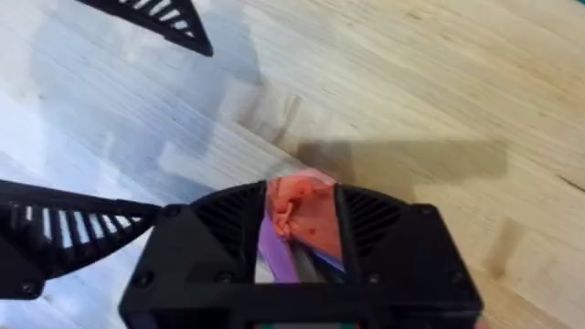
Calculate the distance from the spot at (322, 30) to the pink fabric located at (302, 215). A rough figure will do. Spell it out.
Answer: one hundred fifty-six millimetres
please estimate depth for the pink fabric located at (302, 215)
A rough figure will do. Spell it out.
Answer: two hundred five millimetres
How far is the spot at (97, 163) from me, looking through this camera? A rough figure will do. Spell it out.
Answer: two hundred ninety-seven millimetres
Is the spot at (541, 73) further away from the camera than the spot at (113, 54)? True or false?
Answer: false
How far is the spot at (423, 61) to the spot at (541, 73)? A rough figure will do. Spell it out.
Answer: eighty-six millimetres
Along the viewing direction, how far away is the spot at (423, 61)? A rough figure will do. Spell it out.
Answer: two hundred sixty-two millimetres
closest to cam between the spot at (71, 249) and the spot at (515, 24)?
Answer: the spot at (71, 249)
